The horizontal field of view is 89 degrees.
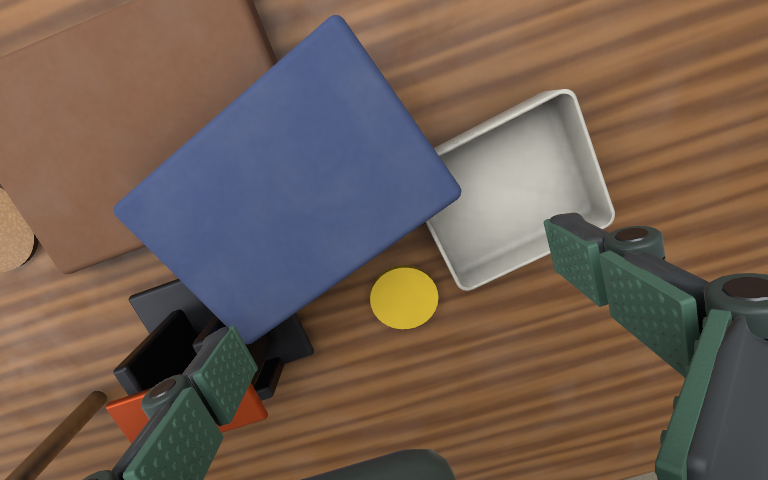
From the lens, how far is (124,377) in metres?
0.27

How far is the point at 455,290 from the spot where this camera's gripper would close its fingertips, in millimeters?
191

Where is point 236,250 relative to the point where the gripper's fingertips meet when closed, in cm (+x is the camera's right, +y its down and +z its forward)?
(-10.1, -1.8, 8.9)

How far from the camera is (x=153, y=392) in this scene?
13.7 centimetres

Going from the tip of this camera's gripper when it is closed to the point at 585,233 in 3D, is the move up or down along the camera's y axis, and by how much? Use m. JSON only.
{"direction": "up", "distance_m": 0.027}

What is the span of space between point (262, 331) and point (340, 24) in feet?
0.67

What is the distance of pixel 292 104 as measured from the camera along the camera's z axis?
22.9 cm

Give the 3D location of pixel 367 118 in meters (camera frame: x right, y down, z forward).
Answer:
(-0.010, -0.072, 0.232)

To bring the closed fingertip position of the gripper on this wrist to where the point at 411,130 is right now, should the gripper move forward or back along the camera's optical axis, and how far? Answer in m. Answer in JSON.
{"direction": "forward", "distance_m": 0.064}

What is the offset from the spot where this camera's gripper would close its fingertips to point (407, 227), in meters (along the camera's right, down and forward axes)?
(0.011, -0.033, 0.083)

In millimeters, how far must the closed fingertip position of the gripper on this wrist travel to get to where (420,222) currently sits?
93

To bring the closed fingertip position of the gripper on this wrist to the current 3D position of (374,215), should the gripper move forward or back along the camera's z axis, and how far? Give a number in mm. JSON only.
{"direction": "forward", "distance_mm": 81}

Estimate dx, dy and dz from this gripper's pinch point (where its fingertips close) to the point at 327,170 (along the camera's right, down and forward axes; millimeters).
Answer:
(-39, -68, 71)

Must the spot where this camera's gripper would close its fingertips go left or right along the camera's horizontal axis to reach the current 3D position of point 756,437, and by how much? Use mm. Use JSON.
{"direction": "right", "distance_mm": 58}

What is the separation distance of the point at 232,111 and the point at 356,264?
0.394ft

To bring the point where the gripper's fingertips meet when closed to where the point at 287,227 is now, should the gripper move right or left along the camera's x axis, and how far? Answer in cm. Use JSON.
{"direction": "left", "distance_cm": 6.6}

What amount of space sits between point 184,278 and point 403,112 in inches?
7.13

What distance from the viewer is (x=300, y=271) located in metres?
0.26

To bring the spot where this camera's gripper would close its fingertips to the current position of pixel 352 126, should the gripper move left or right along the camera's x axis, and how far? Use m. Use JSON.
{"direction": "left", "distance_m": 0.022}

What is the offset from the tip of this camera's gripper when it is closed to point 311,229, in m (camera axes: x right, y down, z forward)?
(-0.051, -0.032, 0.084)
